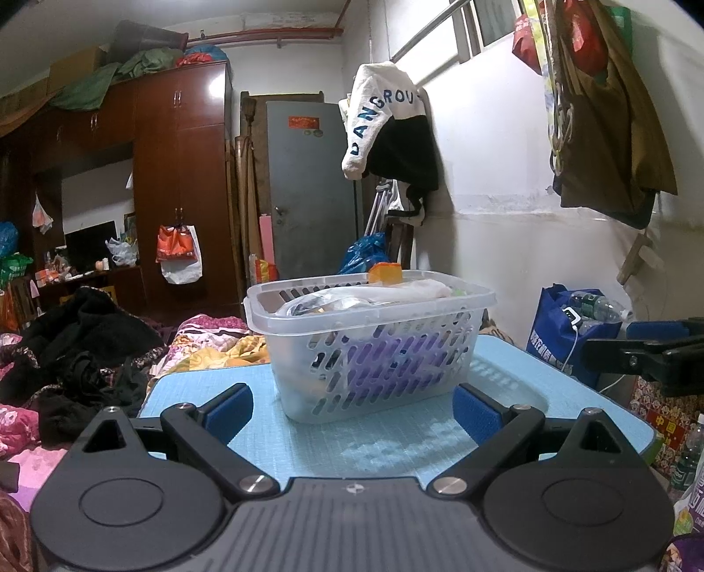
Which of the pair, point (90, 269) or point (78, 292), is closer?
point (78, 292)

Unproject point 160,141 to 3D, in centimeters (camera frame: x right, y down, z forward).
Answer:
(-146.4, -131.0, 194.3)

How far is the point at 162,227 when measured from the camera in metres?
2.13

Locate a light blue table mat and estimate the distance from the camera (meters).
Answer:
[396,445], 0.308 meters

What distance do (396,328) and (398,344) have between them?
0.02 meters

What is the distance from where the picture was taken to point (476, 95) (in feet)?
3.39

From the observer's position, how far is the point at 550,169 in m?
0.81

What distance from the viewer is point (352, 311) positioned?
0.30m

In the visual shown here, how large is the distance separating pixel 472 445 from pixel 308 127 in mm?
2854

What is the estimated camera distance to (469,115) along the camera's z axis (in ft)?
3.65

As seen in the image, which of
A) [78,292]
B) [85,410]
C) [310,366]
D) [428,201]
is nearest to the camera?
[310,366]

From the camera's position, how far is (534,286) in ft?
3.19

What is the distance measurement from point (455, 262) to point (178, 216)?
1997 millimetres

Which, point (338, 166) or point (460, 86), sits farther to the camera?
point (338, 166)

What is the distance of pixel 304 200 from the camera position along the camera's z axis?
8.837ft

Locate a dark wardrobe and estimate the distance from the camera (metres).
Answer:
(176, 198), 2.125 metres

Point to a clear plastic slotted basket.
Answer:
(374, 352)

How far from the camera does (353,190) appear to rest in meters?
2.80

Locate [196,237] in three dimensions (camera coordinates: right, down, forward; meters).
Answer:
(-1.176, -0.569, 2.252)

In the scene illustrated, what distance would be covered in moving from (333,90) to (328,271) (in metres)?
1.78
